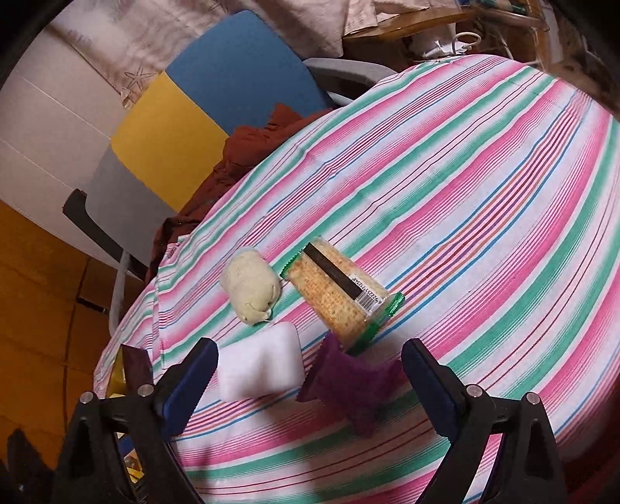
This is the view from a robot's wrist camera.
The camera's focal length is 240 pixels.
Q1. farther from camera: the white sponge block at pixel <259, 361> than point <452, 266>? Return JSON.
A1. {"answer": true}

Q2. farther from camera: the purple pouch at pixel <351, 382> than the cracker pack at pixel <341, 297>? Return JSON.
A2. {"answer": false}

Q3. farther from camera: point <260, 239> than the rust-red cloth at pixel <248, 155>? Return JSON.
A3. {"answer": false}

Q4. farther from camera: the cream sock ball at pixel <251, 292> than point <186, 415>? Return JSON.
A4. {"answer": true}

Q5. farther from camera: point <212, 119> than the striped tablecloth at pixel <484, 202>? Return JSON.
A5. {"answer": true}

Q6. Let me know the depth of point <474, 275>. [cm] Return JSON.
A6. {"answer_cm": 14.3}

